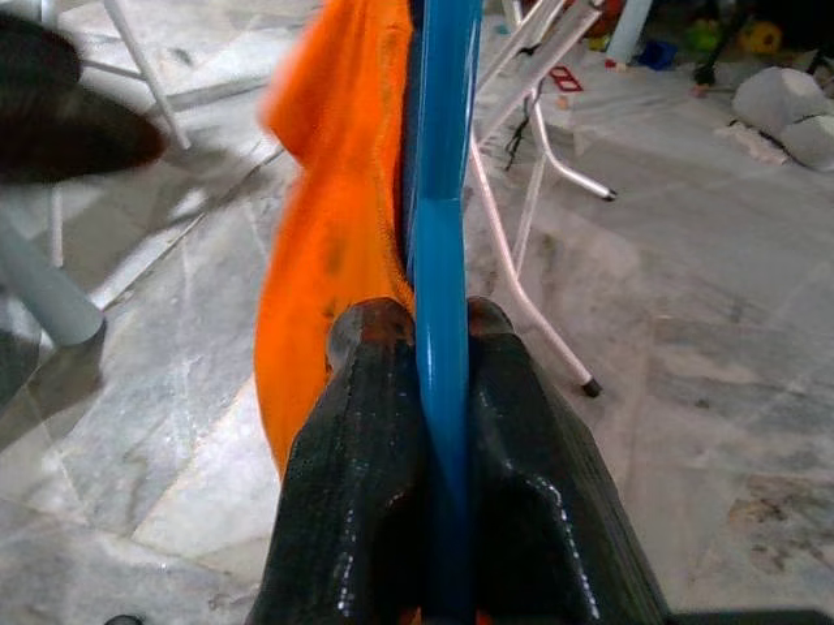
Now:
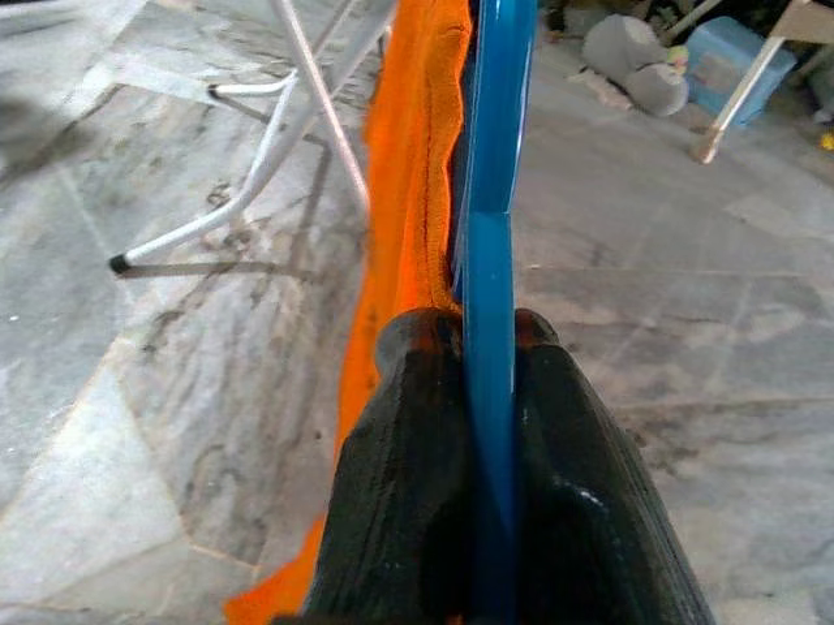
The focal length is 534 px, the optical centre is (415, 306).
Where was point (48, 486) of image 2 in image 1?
[210, 463]
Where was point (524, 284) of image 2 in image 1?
[653, 334]
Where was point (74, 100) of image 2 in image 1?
[261, 148]
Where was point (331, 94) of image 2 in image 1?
[477, 143]
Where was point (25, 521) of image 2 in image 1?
[191, 489]
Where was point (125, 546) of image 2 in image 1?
[263, 525]
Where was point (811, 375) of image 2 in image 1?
out of view
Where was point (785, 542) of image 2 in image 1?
out of view
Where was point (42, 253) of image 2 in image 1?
[224, 270]
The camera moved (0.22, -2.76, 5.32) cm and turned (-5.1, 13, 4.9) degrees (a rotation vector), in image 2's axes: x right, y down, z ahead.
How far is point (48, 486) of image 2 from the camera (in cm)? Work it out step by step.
Same point in image 1: (210, 463)
Lens distortion: small
Corrected for the turn = (210, 463) rotated by (5.1, -13, -4.9) degrees = (77, 452)
Parallax in y = 452 − 486 = -34 px
Pixels from centre = 452 − 306 = 146 px
Depth = (focal length × move down − pixels from centre × move ahead) ÷ parallax = (534 × (-2.76) − 146 × 5.32) ÷ (-34) = (-1473.84 − 776.72) ÷ (-34) = -2250.56 ÷ (-34) = 66.2 cm
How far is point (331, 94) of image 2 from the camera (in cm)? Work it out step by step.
Same point in image 1: (477, 143)
Lens distortion: small
Corrected for the turn = (477, 143) rotated by (5.1, -13, -4.9) degrees = (339, 89)
Parallax in x = 339 − 331 = 8 px, too small to triangulate
Estimated depth ≈ 64.5 cm
